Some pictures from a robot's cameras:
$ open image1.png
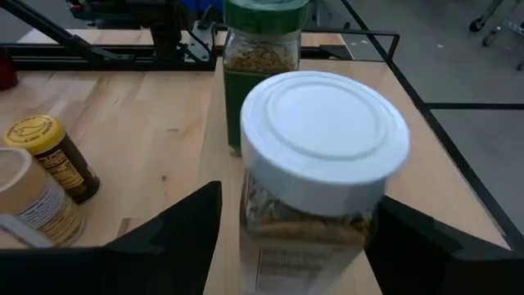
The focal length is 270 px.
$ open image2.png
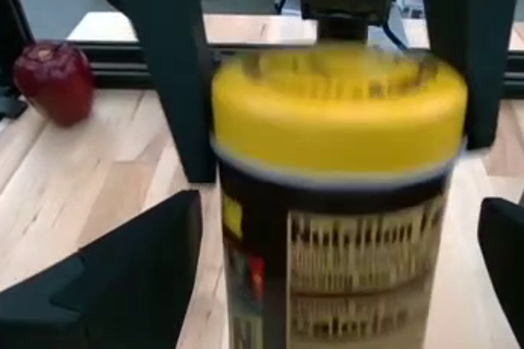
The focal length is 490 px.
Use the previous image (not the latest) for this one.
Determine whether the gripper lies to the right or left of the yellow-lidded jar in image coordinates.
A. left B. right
B
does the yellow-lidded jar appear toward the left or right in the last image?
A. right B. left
A
